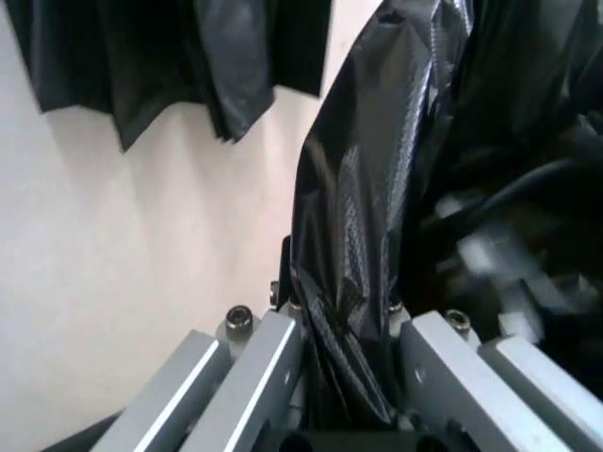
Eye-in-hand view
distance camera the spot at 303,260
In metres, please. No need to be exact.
0.10 m

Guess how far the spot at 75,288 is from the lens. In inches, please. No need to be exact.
14 in

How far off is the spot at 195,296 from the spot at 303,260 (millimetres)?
383 mm

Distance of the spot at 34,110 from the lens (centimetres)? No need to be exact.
27 cm

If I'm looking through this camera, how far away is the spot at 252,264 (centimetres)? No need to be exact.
48 cm

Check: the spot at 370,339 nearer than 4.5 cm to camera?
nope

